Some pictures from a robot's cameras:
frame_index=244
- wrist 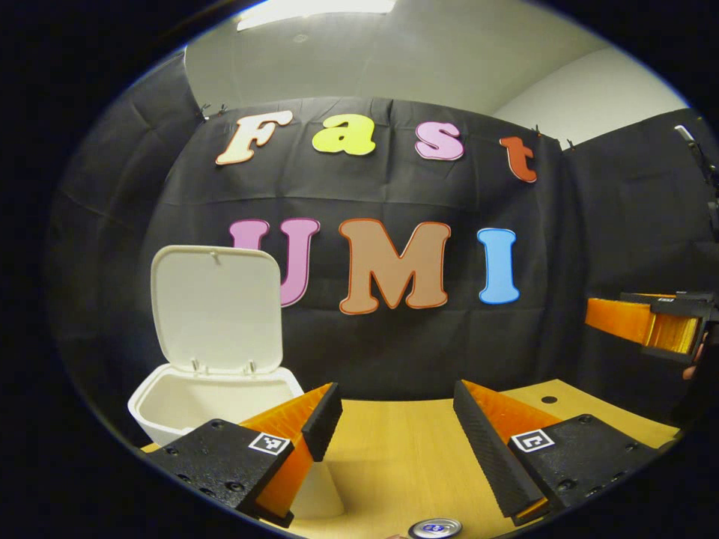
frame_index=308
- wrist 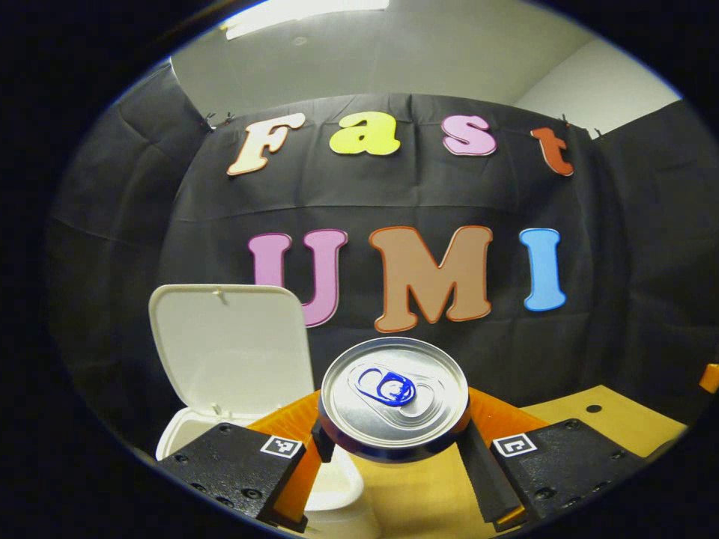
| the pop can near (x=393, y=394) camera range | 0.084 metres |
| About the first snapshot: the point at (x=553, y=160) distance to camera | 0.562 metres |
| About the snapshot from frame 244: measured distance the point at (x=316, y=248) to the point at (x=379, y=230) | 0.190 metres |
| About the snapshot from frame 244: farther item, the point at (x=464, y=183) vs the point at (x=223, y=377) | The point at (x=464, y=183) |
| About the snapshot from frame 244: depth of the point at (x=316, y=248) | 0.677 metres |
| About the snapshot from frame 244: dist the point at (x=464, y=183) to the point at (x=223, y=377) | 0.824 metres |
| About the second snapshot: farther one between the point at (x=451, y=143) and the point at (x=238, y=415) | The point at (x=451, y=143) |
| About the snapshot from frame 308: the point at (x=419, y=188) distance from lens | 0.604 metres |
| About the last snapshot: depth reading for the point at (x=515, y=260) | 0.538 metres |
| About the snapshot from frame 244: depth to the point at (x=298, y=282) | 0.679 metres |
